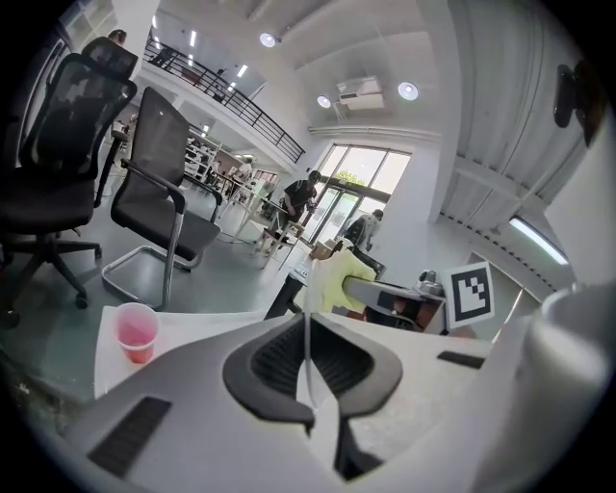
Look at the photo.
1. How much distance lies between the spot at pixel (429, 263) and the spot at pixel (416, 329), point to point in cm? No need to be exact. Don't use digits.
three hundred seventy-five centimetres
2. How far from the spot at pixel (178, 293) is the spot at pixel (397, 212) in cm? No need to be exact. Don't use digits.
four hundred thirty-one centimetres
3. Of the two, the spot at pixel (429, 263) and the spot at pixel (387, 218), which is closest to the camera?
the spot at pixel (429, 263)
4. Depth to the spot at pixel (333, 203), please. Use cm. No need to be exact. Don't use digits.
five hundred three centimetres
